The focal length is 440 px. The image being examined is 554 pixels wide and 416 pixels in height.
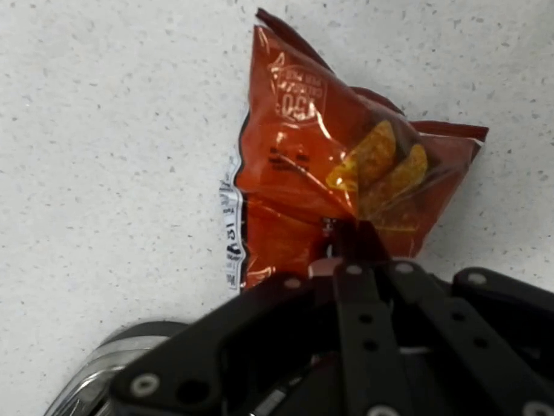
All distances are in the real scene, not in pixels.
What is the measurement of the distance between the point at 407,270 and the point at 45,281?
244mm

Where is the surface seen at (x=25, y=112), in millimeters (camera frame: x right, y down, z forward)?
(-126, -48, 219)

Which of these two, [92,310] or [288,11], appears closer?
[288,11]

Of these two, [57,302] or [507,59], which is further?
[57,302]

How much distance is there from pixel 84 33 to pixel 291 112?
0.11m

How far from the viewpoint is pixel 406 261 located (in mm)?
129

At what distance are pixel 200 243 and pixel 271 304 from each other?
15.9 centimetres

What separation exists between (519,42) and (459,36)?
2.7 centimetres

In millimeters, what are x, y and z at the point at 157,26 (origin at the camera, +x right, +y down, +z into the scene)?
(-53, -81, 196)

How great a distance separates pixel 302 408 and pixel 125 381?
0.03 m

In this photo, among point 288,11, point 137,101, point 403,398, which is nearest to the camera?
point 403,398

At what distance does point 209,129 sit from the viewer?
22.2 cm

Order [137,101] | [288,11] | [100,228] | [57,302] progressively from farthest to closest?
[57,302], [100,228], [137,101], [288,11]

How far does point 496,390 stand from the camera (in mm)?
75

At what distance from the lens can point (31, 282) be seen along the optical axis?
0.927ft

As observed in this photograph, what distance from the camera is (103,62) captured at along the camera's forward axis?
0.673 feet

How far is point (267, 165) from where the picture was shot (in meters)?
0.16

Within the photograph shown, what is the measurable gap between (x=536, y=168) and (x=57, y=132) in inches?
9.74

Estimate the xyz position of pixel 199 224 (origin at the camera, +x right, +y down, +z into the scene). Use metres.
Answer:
(-0.045, 0.009, 0.255)

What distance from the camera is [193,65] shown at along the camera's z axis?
0.20 metres

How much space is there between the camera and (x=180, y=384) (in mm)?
84

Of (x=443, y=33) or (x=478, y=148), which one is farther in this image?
(x=478, y=148)

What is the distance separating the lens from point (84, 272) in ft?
0.91
